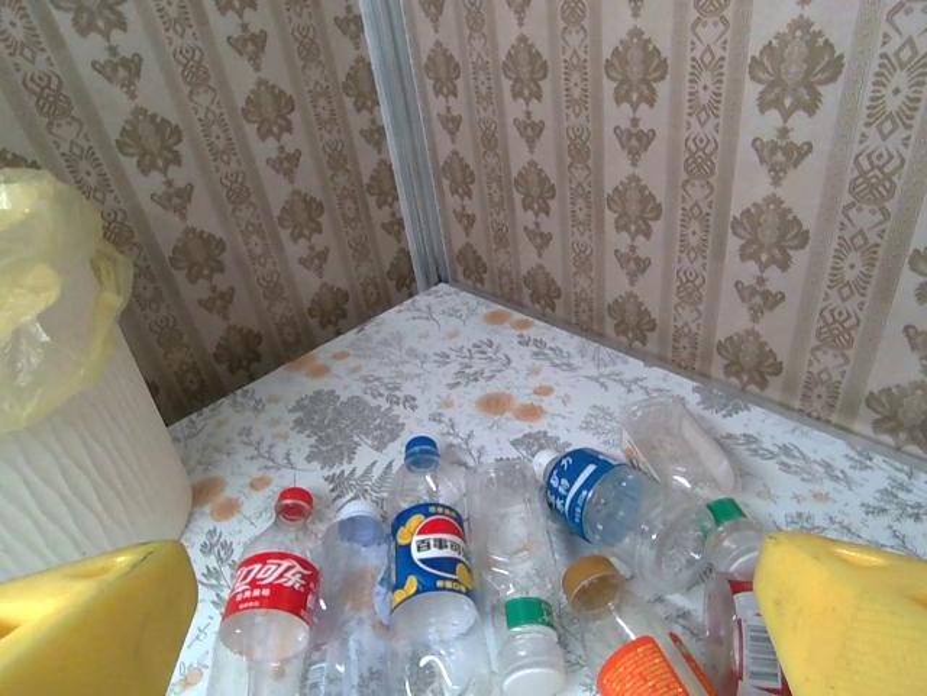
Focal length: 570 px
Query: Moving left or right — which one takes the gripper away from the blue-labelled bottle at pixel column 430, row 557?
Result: Right.
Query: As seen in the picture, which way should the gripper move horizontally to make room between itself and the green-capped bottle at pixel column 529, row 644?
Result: Left.
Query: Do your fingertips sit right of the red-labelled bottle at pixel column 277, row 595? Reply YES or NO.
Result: YES.
